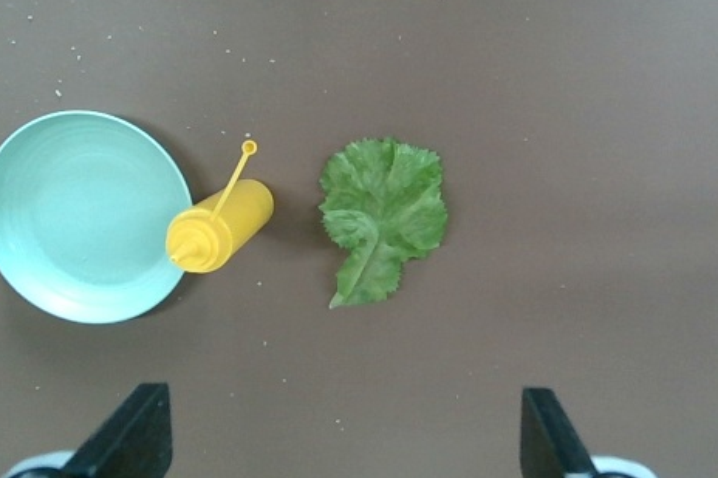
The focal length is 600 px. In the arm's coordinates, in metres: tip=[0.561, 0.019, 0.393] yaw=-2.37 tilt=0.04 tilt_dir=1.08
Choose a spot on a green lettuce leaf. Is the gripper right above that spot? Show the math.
Green lettuce leaf: pixel (384, 212)
Spot straight below the gripper: (390, 195)
Gap right in the picture ≈ -0.005 m
Gap up in the picture ≈ -0.015 m
Picture right, in the arm's axes = (cos(yaw), sin(yaw)) = (cos(-2.37), sin(-2.37)) = (-0.717, -0.697)
Picture up, in the arm's axes = (-sin(yaw), cos(yaw)) = (0.697, -0.717)
Move = gap right × picture right + gap up × picture up = -0.005 × (-0.717, -0.697) + (-0.015) × (0.697, -0.717) = (-0.007, 0.014) m
Goal = tip + move = (0.561, 0.019) + (-0.007, 0.014) = (0.554, 0.033) m
Distance to move = √((-0.007)² + 0.014²) = 0.016 m
Lined up (within 0.02 m)? 0.016 < 0.02, so yes
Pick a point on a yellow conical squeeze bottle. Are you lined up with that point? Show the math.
Yellow conical squeeze bottle: pixel (212, 228)
Spot straight below the gripper: (390, 195)
Gap right in the picture ≈ -0.118 m
Gap up in the picture ≈ -0.001 m
Picture right, in the arm's axes = (cos(yaw), sin(yaw)) = (cos(-2.37), sin(-2.37)) = (-0.717, -0.697)
Picture up, in the arm's axes = (-sin(yaw), cos(yaw)) = (0.697, -0.717)
Move = gap right × picture right + gap up × picture up = -0.118 × (-0.717, -0.697) + (-0.001) × (0.697, -0.717) = (0.084, 0.083) m
Goal = tip + move = (0.561, 0.019) + (0.084, 0.083) = (0.645, 0.102) m
Distance to move = √(0.084² + 0.083²) = 0.118 m
Lined up (within 0.02 m)? 0.118 ≥ 0.02, so no
